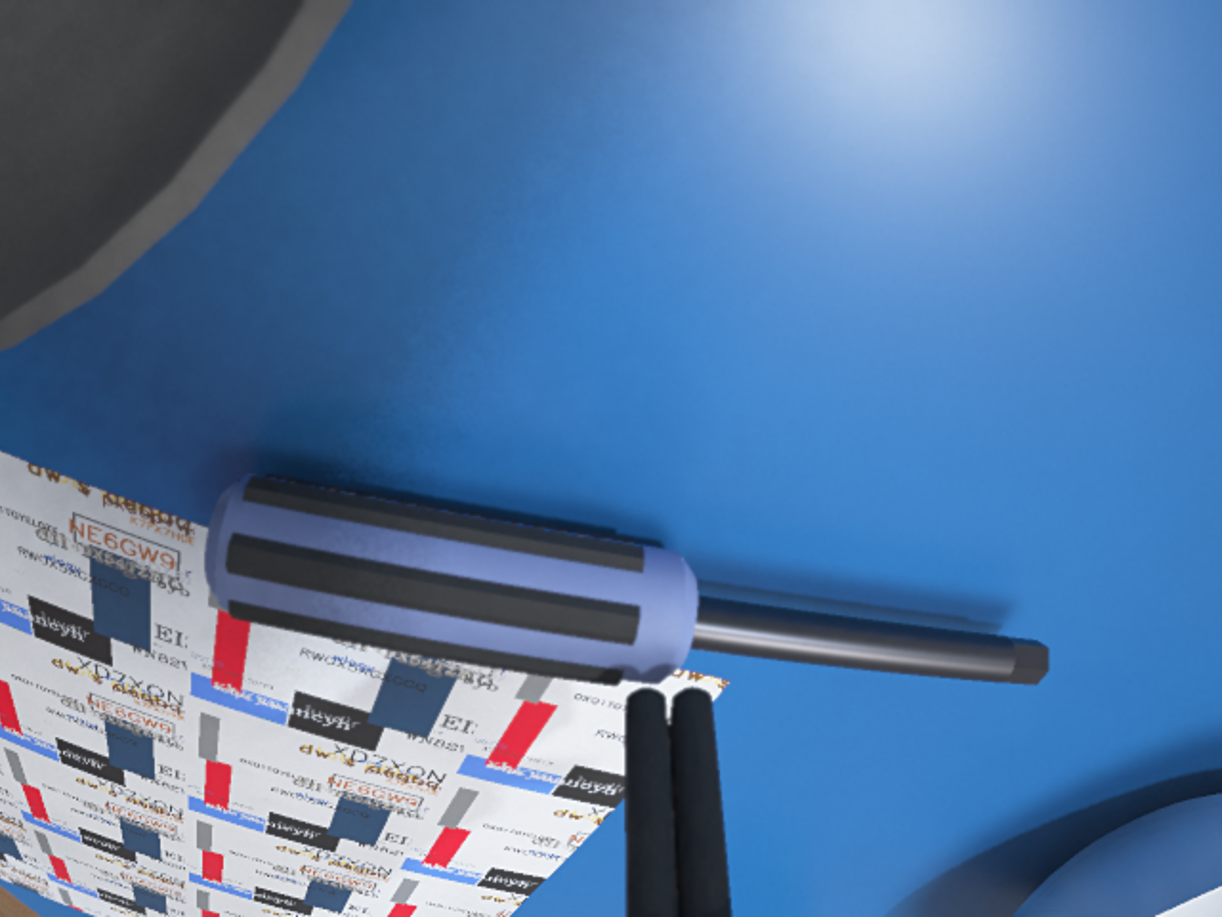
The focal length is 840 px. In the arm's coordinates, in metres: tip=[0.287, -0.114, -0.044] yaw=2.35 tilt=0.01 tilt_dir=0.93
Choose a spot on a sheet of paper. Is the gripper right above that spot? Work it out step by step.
Sheet of paper: at (195, 709)
Spot straight below the gripper: (664, 679)
Error right in the image: about -0.109 m
Error up in the image: about -0.051 m
Image right, in the arm's axes = (cos(yaw), sin(yaw)) = (cos(2.35), sin(2.35)) = (-0.703, 0.711)
Image up, in the arm's axes = (-sin(yaw), cos(yaw)) = (-0.711, -0.703)
Move = error right * image right + error up * image up = -0.109 * (-0.703, 0.711) + (-0.051) * (-0.711, -0.703) = (0.113, -0.042) m
Target = tip + move = (0.287, -0.114) + (0.113, -0.042) = (0.400, -0.156) m
Length of the move = sqrt(0.113^2 + (-0.042)^2) = 0.121 m
Lined up (within 0.02 m)? 0.121 >= 0.02, so no
